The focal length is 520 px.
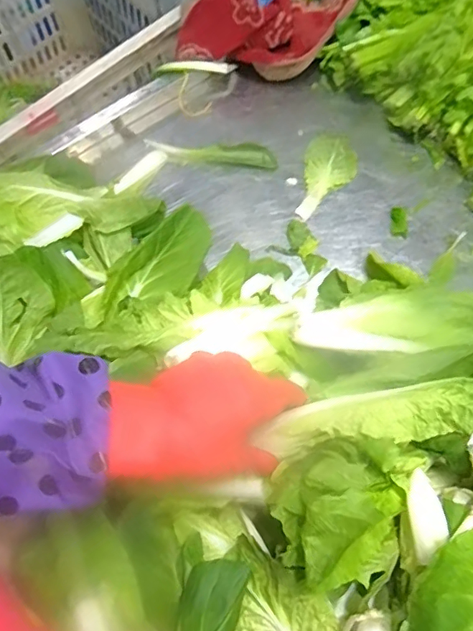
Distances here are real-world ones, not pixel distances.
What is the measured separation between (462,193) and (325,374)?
0.290m

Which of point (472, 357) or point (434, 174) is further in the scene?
point (434, 174)

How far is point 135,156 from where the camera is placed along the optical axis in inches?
24.47

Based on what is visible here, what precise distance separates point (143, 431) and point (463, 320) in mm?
310

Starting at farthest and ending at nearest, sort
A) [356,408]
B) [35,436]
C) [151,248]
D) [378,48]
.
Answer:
[378,48] → [151,248] → [356,408] → [35,436]

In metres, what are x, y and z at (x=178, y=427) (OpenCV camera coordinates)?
(-0.038, 0.074, 0.335)

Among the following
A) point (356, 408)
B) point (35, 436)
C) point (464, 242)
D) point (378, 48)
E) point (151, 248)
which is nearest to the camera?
point (35, 436)

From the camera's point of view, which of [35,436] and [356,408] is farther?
[356,408]

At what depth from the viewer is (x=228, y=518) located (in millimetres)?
412

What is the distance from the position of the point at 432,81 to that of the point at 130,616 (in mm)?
588

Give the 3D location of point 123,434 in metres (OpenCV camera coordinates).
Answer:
(-0.071, 0.075, 0.320)

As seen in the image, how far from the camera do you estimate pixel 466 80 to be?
56.2 centimetres

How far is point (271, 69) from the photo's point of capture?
644mm

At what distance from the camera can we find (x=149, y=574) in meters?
0.383

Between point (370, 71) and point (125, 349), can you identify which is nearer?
point (125, 349)

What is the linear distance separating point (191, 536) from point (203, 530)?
0.035ft

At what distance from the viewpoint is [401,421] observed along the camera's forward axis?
0.373 metres

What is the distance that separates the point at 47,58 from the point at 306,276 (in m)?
0.798

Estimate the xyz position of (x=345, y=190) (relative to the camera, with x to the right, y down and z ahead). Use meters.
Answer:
(0.121, -0.136, 0.593)

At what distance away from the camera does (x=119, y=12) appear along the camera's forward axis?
3.000ft

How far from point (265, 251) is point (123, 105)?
0.819 ft

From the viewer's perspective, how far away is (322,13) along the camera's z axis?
0.644m

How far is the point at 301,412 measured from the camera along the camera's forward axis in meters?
0.401
